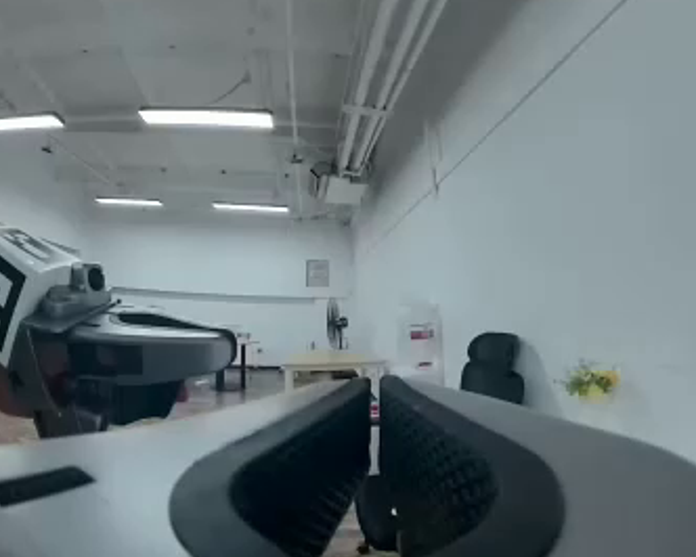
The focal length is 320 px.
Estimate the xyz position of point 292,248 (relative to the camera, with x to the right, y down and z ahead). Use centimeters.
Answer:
(-103.3, -55.0, 585.0)

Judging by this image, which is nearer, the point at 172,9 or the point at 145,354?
the point at 145,354

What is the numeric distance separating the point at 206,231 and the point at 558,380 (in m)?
6.019

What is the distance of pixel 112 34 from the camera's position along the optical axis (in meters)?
2.044

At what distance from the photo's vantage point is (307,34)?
2.206 meters

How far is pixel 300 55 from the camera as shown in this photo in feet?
8.006

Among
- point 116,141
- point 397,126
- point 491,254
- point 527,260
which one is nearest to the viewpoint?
point 527,260

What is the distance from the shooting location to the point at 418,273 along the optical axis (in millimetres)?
2469

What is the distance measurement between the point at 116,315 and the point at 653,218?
104.1 centimetres

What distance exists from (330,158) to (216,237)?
3.016m

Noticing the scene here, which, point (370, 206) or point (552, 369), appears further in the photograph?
point (370, 206)

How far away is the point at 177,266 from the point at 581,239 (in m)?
6.295

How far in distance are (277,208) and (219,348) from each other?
5129mm

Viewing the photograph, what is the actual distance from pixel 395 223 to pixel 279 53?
1.962 meters

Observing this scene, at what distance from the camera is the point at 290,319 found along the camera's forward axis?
5789 mm

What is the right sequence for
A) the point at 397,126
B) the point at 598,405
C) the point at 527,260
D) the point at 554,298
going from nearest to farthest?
the point at 598,405, the point at 554,298, the point at 527,260, the point at 397,126

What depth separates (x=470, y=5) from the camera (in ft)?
4.363

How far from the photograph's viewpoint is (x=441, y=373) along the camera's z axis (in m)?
2.055

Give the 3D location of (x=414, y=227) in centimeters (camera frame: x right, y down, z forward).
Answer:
(54.4, -42.0, 255.3)

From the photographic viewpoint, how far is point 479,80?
54.46 inches

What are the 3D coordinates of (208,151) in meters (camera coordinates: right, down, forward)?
(-1.959, -1.693, 4.013)

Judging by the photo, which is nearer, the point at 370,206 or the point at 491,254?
the point at 491,254

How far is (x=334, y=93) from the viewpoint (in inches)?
115.67
